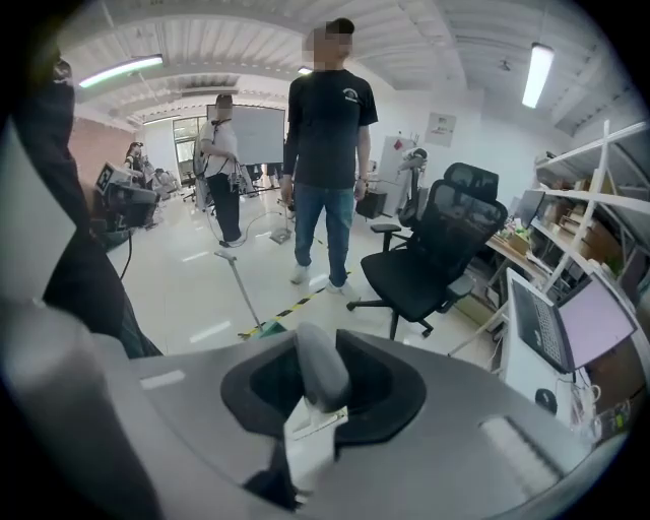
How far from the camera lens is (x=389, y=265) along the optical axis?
0.93 m

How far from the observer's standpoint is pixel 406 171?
7.750ft

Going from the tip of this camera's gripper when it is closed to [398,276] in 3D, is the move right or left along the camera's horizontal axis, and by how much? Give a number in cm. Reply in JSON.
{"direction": "right", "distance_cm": 42.6}

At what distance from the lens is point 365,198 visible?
2618mm

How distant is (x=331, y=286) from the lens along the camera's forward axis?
129.4 centimetres

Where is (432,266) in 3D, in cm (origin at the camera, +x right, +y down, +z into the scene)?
(72.0, 5.9, 93.8)

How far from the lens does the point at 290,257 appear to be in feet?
5.36

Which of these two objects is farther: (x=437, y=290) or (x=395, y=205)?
(x=395, y=205)

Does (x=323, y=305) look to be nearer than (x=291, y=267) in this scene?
Yes

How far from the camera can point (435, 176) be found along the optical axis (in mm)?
2224

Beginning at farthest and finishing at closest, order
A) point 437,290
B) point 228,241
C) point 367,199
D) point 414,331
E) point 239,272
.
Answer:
point 367,199 > point 228,241 > point 239,272 > point 414,331 > point 437,290

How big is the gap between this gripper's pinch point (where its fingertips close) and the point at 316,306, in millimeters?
1126

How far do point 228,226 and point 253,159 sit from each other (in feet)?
3.98

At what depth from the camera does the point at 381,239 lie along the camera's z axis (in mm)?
2149

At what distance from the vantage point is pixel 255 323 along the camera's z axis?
1.00 meters

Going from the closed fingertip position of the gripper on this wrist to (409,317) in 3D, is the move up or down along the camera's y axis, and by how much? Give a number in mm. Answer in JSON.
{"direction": "down", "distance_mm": 226}

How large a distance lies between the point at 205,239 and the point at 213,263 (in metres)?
0.65

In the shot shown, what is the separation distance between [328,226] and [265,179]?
11.839 feet

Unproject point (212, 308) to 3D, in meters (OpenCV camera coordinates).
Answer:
(-0.919, 0.403, 1.033)

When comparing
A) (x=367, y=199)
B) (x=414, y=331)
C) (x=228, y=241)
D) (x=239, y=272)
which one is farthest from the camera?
(x=367, y=199)

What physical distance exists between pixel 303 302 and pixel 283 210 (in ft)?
6.64

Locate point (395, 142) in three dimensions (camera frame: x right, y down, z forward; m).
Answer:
(1.199, -2.033, 2.200)

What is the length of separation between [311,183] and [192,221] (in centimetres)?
267.5

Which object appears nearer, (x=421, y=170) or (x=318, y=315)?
(x=318, y=315)

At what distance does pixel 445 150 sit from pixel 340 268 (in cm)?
280.9

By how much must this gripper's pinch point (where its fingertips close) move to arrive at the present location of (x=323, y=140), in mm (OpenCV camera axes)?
(-14, -665, 580)

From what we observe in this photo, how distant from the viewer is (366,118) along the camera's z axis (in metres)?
0.66
